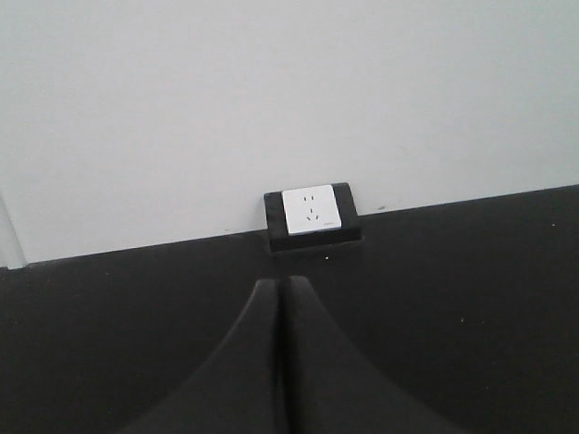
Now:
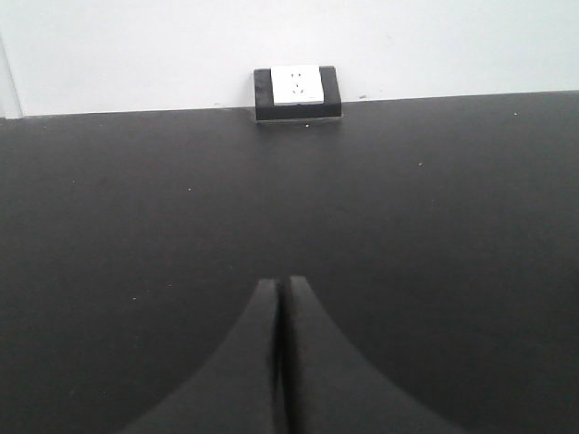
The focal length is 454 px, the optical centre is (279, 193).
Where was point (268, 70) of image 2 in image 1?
[279, 195]
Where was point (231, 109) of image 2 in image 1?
[243, 236]
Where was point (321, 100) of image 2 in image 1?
[338, 225]
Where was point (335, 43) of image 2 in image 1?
[346, 159]
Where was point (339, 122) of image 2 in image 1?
[360, 247]
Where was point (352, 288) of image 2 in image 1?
out of view
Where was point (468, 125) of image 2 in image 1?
[504, 246]
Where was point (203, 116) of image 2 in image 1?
[214, 249]
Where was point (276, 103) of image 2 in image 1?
[290, 233]
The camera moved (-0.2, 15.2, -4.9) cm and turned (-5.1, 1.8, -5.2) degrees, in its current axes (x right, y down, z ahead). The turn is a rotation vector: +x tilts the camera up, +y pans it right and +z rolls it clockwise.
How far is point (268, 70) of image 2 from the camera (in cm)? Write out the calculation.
Match in image 1: (279, 195)
Lens distortion: small
Without the rotation = (279, 195) rotated by (5.1, -1.8, 5.2) degrees = (266, 154)
Disparity in y = 154 − 70 = 84 px
Pixels from centre = 154 − 193 = -39 px
Depth = (focal length × move down − pixels from centre × move ahead) ÷ disparity = (454 × 15.2 − (-39) × (-4.9)) ÷ 84 = (6900.8 − 191.1) ÷ 84 = 6709.7 ÷ 84 = 79.9 cm
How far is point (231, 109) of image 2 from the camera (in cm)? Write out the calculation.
Match in image 1: (243, 236)
Lens distortion: small
Without the rotation = (243, 236) rotated by (5.1, -1.8, 5.2) degrees = (227, 192)
Disparity in y = 192 − 109 = 83 px
Pixels from centre = 192 − 193 = -1 px
Depth = (focal length × move down − pixels from centre × move ahead) ÷ disparity = (454 × 15.2 − (-1) × (-4.9)) ÷ 83 = (6900.8 − 4.9) ÷ 83 = 6895.9 ÷ 83 = 83.1 cm
